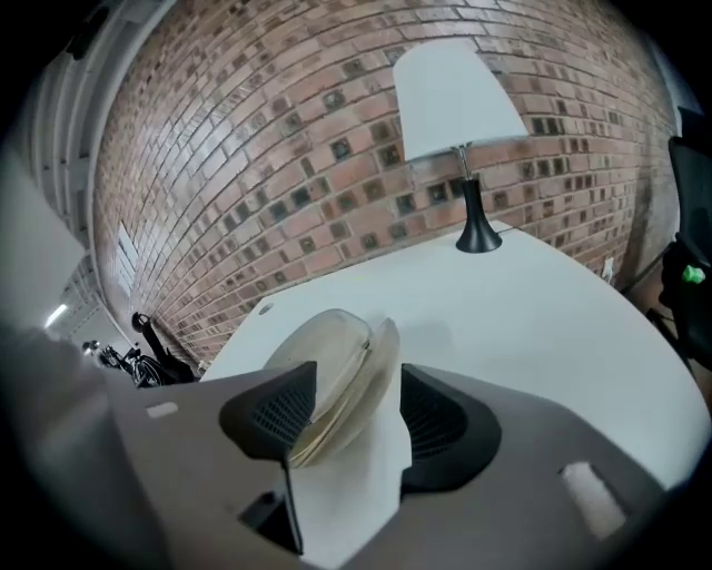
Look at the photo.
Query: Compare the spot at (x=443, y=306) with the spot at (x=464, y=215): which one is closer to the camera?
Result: the spot at (x=443, y=306)
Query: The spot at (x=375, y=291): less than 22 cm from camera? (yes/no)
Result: no
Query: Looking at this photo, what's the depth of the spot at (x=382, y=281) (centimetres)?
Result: 35.7 cm
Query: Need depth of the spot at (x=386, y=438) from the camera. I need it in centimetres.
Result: 12.5 cm
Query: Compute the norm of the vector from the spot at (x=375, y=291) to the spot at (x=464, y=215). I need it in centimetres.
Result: 30.7 cm
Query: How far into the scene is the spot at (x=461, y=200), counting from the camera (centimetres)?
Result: 35.6 cm
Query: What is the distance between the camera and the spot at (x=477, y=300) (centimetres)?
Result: 20.9 cm
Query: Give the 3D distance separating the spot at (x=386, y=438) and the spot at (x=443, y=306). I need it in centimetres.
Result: 18.3 cm
